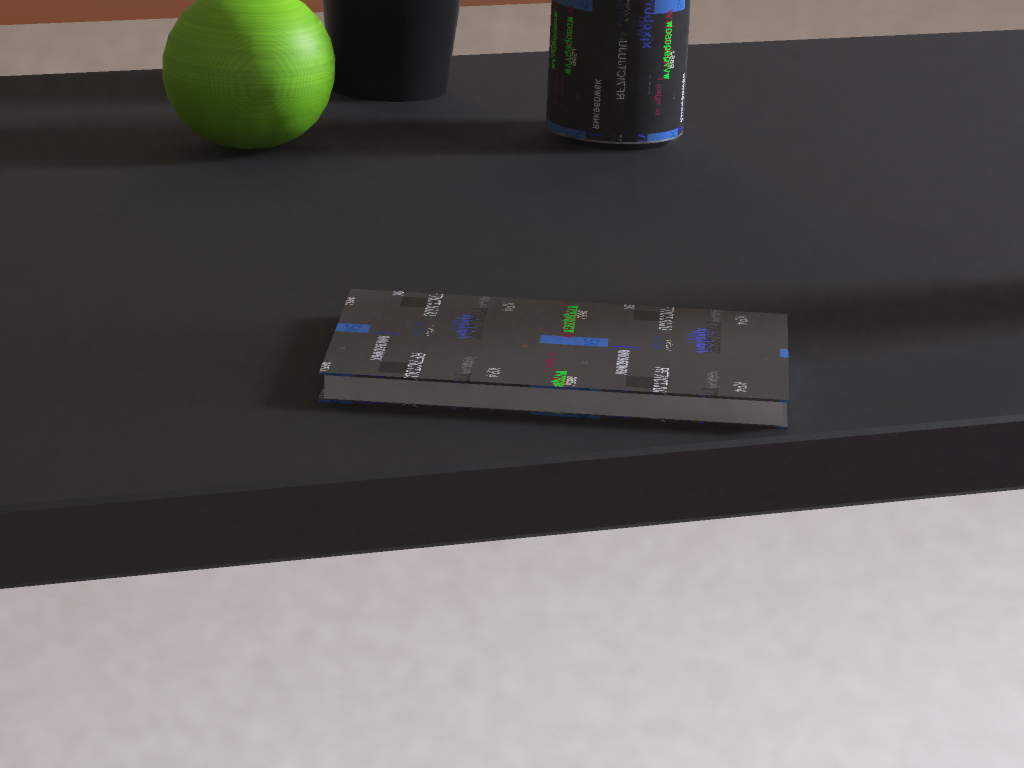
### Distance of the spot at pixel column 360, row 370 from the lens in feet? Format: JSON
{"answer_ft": 4.8}

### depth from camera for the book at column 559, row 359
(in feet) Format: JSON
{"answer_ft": 4.9}

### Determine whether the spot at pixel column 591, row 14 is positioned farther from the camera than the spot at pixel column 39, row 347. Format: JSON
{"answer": true}

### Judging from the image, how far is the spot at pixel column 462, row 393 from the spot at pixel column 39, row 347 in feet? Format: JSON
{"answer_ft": 0.6}

